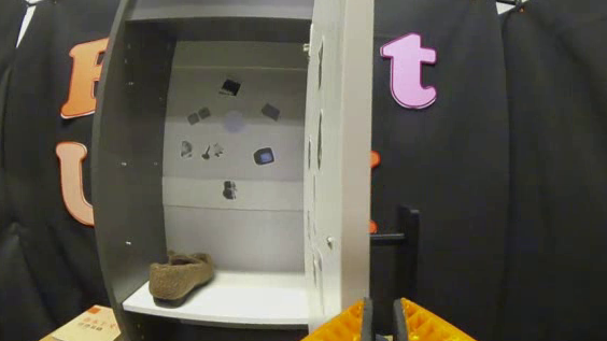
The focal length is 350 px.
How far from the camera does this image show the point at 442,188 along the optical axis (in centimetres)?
103.8

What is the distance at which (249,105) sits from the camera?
806mm

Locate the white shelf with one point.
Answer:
(231, 300)

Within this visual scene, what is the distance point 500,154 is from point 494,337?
2.568 ft

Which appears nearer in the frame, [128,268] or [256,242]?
[128,268]

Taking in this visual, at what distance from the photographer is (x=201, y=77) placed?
802mm

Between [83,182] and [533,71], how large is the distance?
157.8 cm

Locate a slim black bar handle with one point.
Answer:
(406,252)

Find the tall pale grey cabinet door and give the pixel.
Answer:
(341,100)

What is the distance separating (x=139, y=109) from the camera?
0.64 metres

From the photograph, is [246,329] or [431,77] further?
[431,77]

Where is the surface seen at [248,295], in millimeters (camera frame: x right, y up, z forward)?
(-113, -267, 625)

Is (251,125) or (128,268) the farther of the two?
(251,125)

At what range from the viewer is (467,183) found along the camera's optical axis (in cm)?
103.8

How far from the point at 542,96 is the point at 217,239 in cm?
112.6

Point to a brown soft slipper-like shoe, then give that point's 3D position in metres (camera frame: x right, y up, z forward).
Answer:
[181, 275], at (-0.216, -0.204, 0.557)

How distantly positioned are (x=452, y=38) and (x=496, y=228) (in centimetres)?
77.0

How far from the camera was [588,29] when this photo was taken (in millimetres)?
762

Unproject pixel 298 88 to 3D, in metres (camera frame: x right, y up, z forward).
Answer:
(-0.016, 0.219, 0.811)

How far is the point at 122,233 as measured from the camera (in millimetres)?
574

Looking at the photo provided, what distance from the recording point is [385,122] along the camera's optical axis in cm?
104.0

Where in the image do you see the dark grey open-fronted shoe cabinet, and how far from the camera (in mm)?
[129,165], 617 mm
